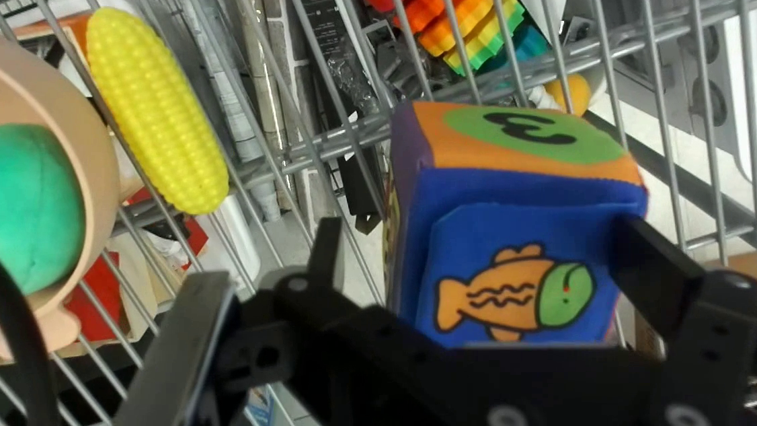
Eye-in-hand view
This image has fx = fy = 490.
Prompt: Can you estimate how wide the yellow corn-shaped toy seen at (136, 71) actually is?
Response: 3.2cm.

Prompt: Work out how long the yellow corn-shaped toy seen at (136, 71) is.
Response: 9.1cm.

